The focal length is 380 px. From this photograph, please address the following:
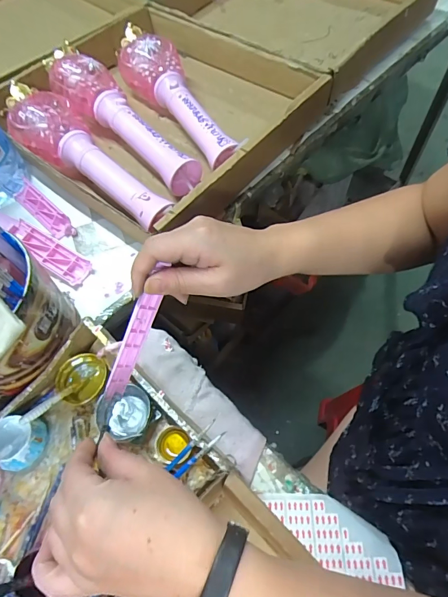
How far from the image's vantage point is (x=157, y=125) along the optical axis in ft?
1.887

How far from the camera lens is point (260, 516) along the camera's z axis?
273 mm

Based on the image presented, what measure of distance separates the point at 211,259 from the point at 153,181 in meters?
0.278

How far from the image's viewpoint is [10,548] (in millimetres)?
313

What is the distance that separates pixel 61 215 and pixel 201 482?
0.348 meters

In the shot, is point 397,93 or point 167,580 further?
point 397,93

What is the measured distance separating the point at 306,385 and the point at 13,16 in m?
1.087

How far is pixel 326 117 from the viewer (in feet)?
1.827

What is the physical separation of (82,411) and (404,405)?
11.82 inches

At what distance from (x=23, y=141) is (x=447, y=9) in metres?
0.785

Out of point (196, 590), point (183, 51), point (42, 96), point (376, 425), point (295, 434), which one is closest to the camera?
point (196, 590)

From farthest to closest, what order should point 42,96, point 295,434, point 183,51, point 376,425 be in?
1. point 295,434
2. point 183,51
3. point 42,96
4. point 376,425

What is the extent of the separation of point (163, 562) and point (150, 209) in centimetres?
33.5

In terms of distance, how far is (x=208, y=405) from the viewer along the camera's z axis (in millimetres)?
365

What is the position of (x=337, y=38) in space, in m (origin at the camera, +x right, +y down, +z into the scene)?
(0.195, -0.446, 0.648)

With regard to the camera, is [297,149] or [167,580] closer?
[167,580]

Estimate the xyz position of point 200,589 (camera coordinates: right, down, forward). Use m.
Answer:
(-0.013, 0.152, 0.197)

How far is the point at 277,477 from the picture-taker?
0.336 m

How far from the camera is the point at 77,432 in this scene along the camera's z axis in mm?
350

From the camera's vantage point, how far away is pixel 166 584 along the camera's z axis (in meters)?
0.201

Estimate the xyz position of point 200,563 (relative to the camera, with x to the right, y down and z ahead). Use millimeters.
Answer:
(-13, 140, 200)

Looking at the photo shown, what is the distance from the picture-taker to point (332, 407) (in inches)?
38.59

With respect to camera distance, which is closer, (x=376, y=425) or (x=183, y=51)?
(x=376, y=425)
